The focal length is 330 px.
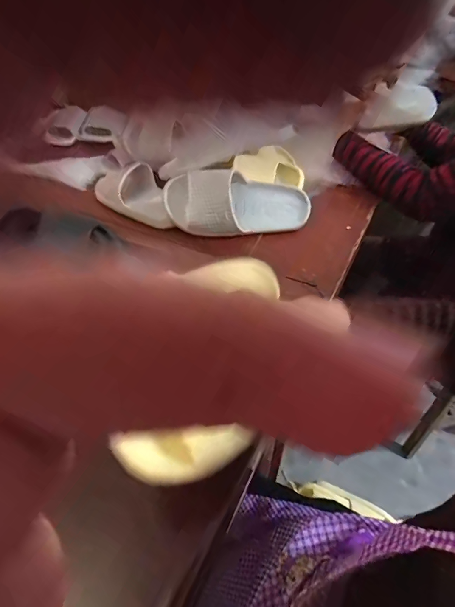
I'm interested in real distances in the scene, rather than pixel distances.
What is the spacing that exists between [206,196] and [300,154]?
38.2 cm

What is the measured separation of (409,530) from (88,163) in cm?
88.7

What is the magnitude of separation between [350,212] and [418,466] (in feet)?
3.19

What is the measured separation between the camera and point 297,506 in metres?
0.54

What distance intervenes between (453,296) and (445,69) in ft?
4.97

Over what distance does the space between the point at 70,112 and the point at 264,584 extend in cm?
121.6

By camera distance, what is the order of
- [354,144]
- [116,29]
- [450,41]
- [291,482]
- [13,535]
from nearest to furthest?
1. [13,535]
2. [354,144]
3. [116,29]
4. [291,482]
5. [450,41]

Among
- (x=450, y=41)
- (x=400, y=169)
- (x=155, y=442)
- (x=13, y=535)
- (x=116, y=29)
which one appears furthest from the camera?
(x=450, y=41)

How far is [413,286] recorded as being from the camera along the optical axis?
2.788 feet

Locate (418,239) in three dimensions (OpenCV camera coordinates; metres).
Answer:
(0.441, -0.148, 0.760)

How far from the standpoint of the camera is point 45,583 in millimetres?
376

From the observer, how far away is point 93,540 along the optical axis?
0.44 meters

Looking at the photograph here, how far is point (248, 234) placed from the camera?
0.61 m

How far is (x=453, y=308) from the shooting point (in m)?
0.82

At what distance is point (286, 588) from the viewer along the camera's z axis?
45.1 cm

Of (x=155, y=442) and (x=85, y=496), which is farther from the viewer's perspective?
(x=85, y=496)

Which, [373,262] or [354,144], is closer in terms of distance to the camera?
[354,144]

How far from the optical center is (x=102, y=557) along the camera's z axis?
1.459 ft

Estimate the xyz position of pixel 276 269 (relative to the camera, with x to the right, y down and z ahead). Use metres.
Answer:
(0.096, -0.066, 0.645)

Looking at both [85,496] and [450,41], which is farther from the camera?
[450,41]

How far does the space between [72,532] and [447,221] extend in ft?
2.84

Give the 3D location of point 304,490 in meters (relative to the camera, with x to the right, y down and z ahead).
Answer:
(0.243, 0.586, 1.033)

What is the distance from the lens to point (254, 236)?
61.6 centimetres
